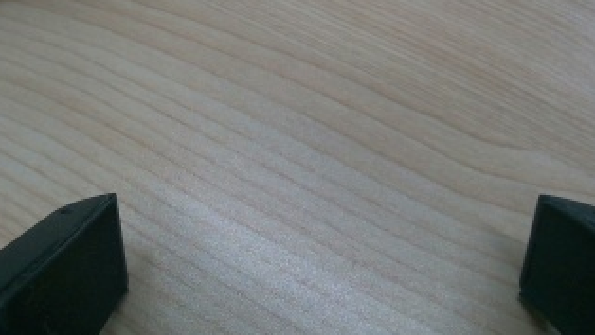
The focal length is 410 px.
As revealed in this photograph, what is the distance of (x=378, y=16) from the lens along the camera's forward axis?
0.144 meters

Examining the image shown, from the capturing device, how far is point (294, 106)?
126mm

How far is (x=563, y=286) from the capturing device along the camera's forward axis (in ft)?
0.250

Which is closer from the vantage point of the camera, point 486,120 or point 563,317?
point 563,317

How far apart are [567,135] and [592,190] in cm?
1.8

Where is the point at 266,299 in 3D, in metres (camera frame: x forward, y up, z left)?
(0.099, -0.032, 0.008)

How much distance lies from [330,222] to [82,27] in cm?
10.9

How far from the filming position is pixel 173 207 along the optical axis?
0.110m

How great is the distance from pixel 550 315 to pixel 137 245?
94 mm

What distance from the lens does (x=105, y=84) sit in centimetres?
12.9

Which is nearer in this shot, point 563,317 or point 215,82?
point 563,317

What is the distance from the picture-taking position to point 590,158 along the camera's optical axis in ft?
0.390

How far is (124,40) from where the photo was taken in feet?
0.453

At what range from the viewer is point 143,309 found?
0.097 metres

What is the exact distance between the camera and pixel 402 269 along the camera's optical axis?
103mm

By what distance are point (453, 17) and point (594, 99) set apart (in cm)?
5.0

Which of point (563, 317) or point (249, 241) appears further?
point (249, 241)

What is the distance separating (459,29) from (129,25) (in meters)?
0.112

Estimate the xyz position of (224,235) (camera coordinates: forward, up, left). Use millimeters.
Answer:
(106, -18, 19)

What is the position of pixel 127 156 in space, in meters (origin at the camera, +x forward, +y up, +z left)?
(0.117, 0.003, 0.049)

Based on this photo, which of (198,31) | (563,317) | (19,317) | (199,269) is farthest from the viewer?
(198,31)

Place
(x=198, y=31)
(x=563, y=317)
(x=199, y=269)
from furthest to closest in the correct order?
(x=198, y=31) → (x=199, y=269) → (x=563, y=317)
